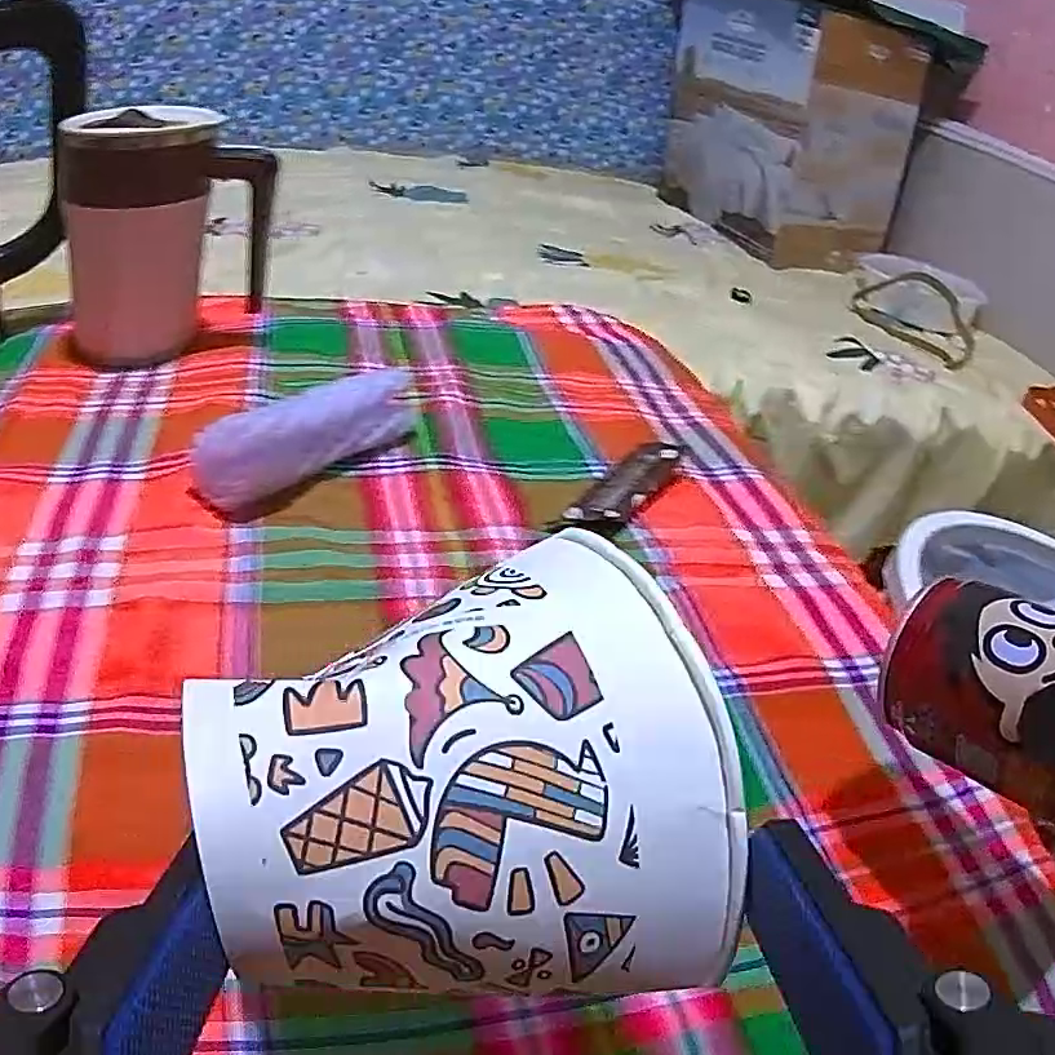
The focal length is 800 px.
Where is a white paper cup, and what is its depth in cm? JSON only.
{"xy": [500, 798], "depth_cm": 10.6}
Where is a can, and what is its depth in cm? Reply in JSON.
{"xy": [966, 659], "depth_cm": 17.4}
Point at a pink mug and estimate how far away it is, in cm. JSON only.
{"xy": [134, 169], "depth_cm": 31.5}
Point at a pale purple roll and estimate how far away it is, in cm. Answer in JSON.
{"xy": [249, 455], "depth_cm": 28.2}
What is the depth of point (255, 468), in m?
0.29
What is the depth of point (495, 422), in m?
0.39
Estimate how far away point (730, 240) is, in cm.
132.2
